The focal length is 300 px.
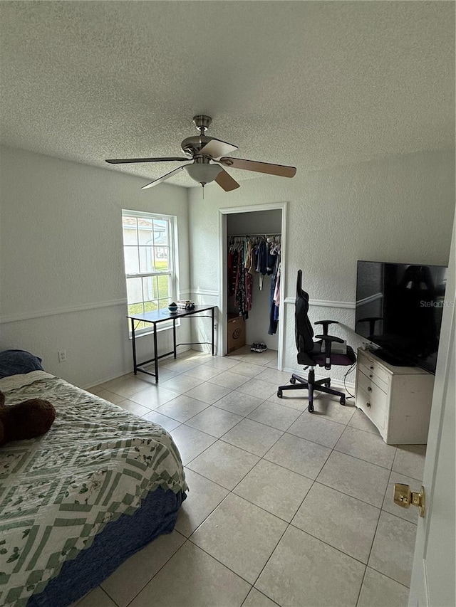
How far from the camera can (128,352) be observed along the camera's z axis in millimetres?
3781

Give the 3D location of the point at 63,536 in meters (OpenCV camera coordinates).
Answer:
(-0.66, 0.94, 1.22)

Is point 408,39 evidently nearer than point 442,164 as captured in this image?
Yes

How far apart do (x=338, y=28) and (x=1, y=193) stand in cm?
274

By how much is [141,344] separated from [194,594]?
113 inches

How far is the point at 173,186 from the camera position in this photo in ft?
13.6

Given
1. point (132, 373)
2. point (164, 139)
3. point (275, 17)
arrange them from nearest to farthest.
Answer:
point (275, 17), point (164, 139), point (132, 373)

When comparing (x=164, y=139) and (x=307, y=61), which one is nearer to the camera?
(x=307, y=61)

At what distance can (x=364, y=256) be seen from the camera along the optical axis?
10.2ft

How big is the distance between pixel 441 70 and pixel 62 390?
2973 millimetres

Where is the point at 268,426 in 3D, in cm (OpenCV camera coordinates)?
(35, 108, 265)

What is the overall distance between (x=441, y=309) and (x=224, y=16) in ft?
6.93

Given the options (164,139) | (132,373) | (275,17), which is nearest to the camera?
(275,17)

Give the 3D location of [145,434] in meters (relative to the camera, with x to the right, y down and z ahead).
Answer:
(-0.46, 0.73, 1.68)

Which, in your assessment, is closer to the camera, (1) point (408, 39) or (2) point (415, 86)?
(1) point (408, 39)

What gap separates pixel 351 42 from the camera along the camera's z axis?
1.30 meters

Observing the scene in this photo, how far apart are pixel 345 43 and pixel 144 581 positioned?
2.60 m

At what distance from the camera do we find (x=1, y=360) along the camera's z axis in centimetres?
243

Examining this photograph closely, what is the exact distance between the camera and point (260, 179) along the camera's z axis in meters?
3.66

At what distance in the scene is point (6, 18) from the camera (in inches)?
45.8

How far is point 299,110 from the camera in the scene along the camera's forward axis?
1.92 meters

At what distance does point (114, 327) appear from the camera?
11.8ft

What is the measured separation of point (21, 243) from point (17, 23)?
1.94 metres
